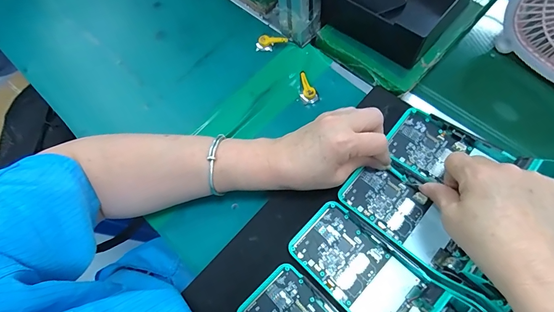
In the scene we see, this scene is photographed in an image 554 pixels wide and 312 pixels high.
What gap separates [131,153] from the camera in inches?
13.08

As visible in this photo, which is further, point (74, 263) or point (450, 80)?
point (450, 80)

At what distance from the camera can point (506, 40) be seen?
0.43m

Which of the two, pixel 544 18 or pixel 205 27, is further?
pixel 205 27

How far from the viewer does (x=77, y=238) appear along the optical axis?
28.7 centimetres

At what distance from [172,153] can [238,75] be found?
167 millimetres

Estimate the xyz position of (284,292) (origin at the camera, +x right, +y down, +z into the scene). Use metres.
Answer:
(0.008, 0.135, 0.319)

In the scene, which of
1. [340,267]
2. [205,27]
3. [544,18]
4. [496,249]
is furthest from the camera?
[205,27]

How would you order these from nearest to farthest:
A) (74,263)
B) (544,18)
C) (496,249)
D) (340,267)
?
1. (496,249)
2. (74,263)
3. (340,267)
4. (544,18)

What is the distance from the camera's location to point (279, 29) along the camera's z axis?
1.539 feet

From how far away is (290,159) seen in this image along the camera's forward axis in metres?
0.32

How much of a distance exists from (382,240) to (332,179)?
0.270 ft

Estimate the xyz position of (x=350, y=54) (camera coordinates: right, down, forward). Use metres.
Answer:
(0.098, -0.134, 0.428)

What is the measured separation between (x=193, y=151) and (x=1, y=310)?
7.52 inches

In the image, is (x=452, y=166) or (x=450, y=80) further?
(x=450, y=80)

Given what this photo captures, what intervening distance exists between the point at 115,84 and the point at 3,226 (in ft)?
0.96

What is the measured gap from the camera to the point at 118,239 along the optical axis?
0.66 m

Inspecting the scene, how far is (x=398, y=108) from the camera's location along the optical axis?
40.4 centimetres

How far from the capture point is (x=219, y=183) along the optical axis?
34.1cm

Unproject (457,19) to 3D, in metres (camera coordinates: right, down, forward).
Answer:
(0.242, -0.182, 0.432)

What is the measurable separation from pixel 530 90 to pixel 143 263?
616mm

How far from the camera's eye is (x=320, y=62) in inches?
17.49

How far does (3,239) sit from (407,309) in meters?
0.33
